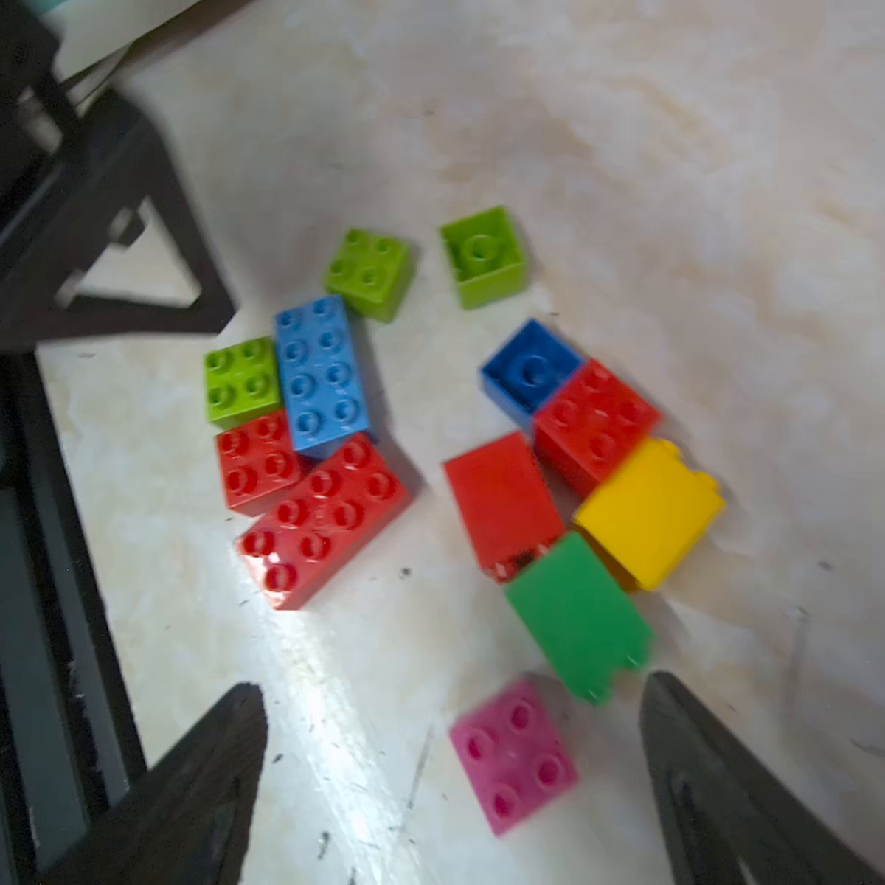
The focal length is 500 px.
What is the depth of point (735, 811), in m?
0.065
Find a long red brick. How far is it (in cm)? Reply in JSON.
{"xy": [322, 518], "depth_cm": 19.3}
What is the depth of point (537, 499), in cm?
17.3
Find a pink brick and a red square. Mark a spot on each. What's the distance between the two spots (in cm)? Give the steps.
Pink brick: at (512, 754), depth ≈ 15.8 cm
Red square: at (258, 461), depth ≈ 20.4 cm
Difference in the image plane ≈ 13.0 cm
Depth difference = 20.4 - 15.8 = 4.6 cm
Distance = √(difference in the image plane² + depth difference²) = √(13.0² + 4.6²) = 13.8 cm
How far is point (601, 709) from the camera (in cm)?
17.8
